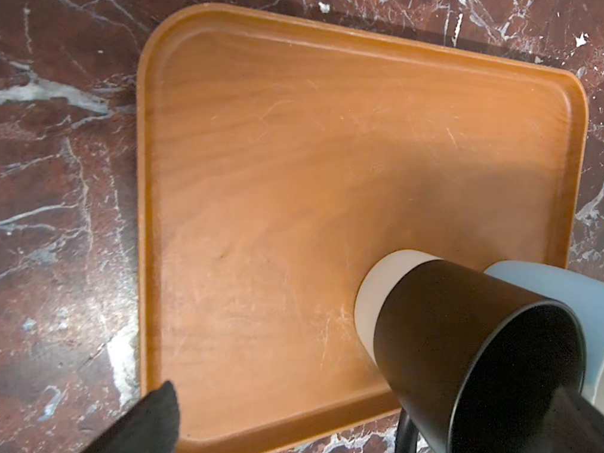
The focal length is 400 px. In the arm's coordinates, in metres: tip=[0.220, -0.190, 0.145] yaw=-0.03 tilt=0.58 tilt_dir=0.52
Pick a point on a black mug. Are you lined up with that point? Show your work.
Black mug: at (477, 347)
Where the gripper would land: (231, 245)
Gap right in the picture: about 0.074 m
Gap up in the picture: about -0.023 m
Picture right, in the arm's axes = (cos(yaw), sin(yaw)) = (cos(-0.03), sin(-0.03)) = (1.000, -0.030)
Picture up, in the arm's axes = (-sin(yaw), cos(yaw)) = (0.030, 1.000)
Move = gap right * picture right + gap up * picture up = 0.074 * (1.000, -0.030) + (-0.023) * (0.030, 1.000) = (0.073, -0.025) m
New position = tip + move = (0.220, -0.190) + (0.073, -0.025) = (0.293, -0.215) m
Distance to move = sqrt(0.073^2 + (-0.025)^2) = 0.077 m
Lined up (within 0.02 m)? 0.077 >= 0.02, so no
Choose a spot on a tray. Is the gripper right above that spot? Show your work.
Tray: at (329, 145)
Where the gripper would land: (231, 245)
Gap right in the picture: about 0.057 m
Gap up in the picture: about 0.046 m
Picture right, in the arm's axes = (cos(yaw), sin(yaw)) = (cos(-0.03), sin(-0.03)) = (1.000, -0.030)
Picture up, in the arm's axes = (-sin(yaw), cos(yaw)) = (0.030, 1.000)
Move = gap right * picture right + gap up * picture up = 0.057 * (1.000, -0.030) + 0.046 * (0.030, 1.000) = (0.058, 0.044) m
New position = tip + move = (0.220, -0.190) + (0.058, 0.044) = (0.278, -0.146) m
Distance to move = sqrt(0.058^2 + 0.044^2) = 0.073 m
Lined up (within 0.02 m)? 0.073 >= 0.02, so no
